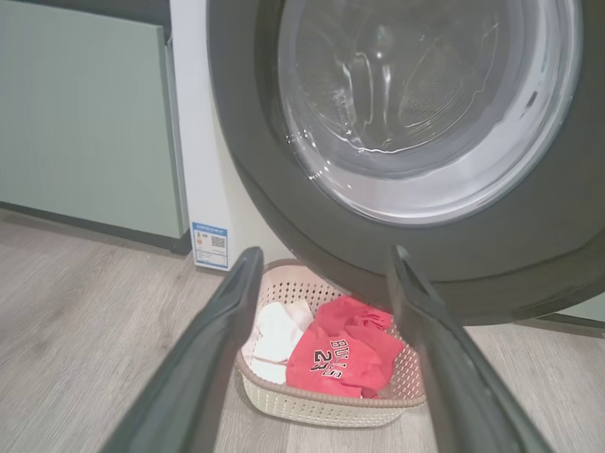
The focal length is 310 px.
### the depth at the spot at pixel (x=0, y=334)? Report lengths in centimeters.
56.1 centimeters

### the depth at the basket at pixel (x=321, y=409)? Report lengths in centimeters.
41.5 centimeters

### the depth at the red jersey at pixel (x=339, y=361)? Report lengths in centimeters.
42.7 centimeters

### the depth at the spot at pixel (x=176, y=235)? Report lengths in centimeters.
67.0 centimeters

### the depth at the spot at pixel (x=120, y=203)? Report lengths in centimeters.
63.8 centimeters

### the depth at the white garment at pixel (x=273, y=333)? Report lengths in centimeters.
57.3 centimeters

